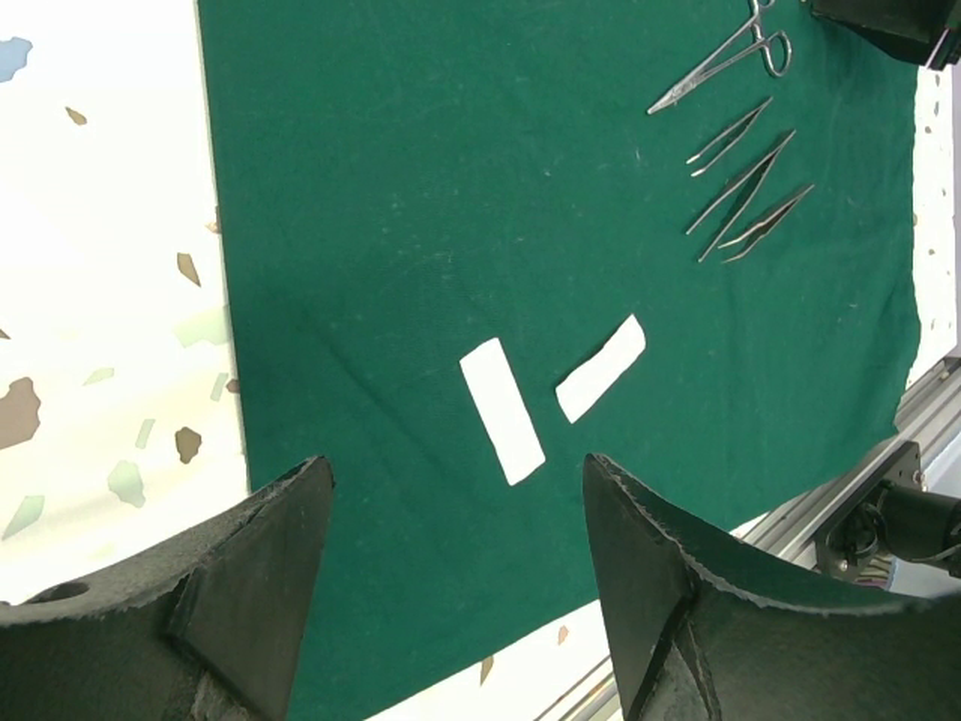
Considering only the image's vertical axis, the way the cloth seen at (448, 176) lies from the strip is up.
For the scissors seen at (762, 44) to get to the cloth seen at (448, 176), it must be dragged across the image to the left.
If the strip were picked up and set down at the scissors, it would have traveled across the image to the right.
Judged by distance to the camera, the cloth seen at (448, 176) versus the scissors is closer.
Vertical direction in the photo, the scissors to the strip: down.
